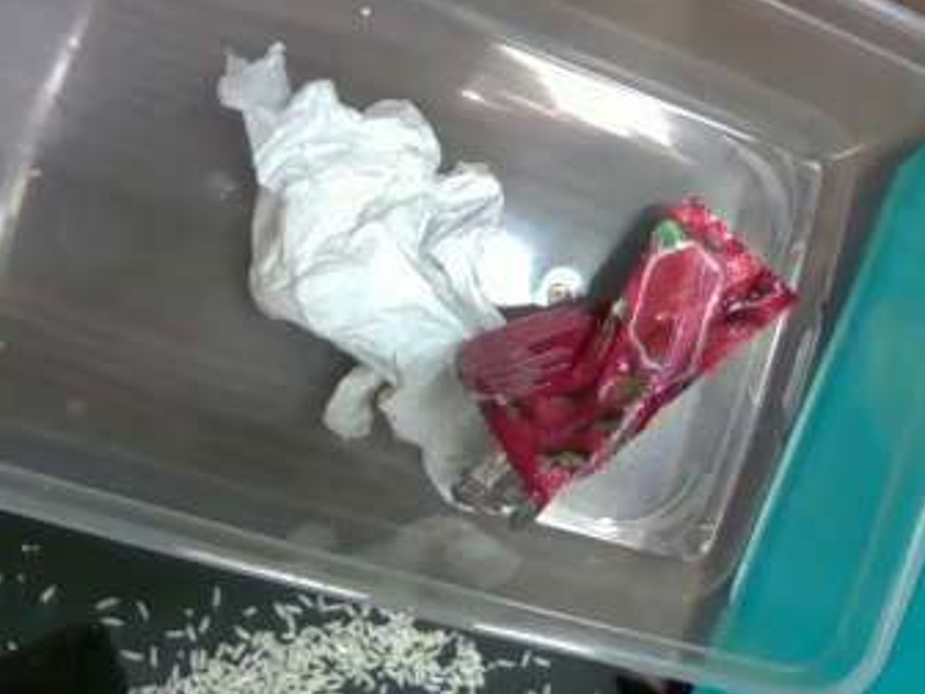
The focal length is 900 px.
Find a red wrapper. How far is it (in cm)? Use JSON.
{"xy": [579, 370], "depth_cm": 28.8}
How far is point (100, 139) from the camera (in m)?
0.289
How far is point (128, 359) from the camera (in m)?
0.295
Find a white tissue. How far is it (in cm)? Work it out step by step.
Pixel: (370, 227)
Endpoints: (251, 290), (479, 254)
Size in the image = √((479 − 251)² + (290 − 254)²) = 231 px
Actual size ≈ 7.1 cm
Depth = focal length × actual size / size in the image = 900 × 7.1 / 231 = 27.7 cm
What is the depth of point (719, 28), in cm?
28.0
